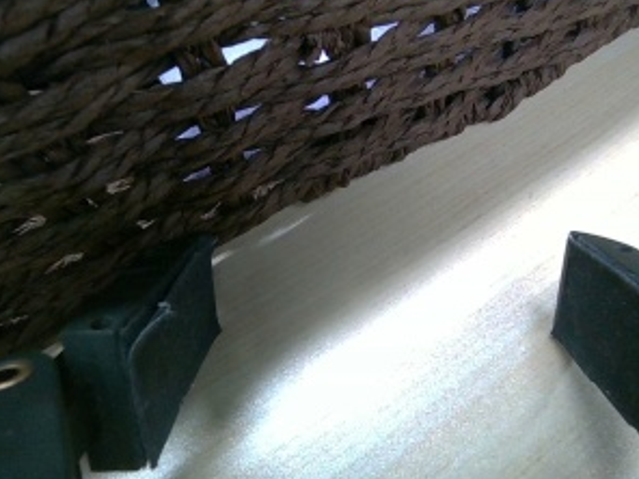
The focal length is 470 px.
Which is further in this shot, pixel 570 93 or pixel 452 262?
pixel 570 93

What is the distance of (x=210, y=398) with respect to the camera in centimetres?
8.8

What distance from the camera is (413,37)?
0.095 m

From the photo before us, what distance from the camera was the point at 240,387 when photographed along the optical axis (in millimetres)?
91

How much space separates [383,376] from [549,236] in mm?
53

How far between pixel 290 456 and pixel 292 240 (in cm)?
4.6

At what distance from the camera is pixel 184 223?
0.280 feet

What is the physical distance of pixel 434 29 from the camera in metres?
0.097

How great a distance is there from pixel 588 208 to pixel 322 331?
0.072 m

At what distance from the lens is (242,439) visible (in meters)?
0.092

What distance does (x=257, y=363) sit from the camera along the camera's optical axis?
92mm

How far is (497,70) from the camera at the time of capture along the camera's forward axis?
115 millimetres

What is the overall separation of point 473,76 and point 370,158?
1.29 inches

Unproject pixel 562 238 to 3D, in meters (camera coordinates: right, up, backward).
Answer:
(0.058, 0.000, -0.109)

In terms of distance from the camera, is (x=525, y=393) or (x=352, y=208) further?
(x=352, y=208)

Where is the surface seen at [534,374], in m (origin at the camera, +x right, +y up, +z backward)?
(0.042, -0.026, -0.089)
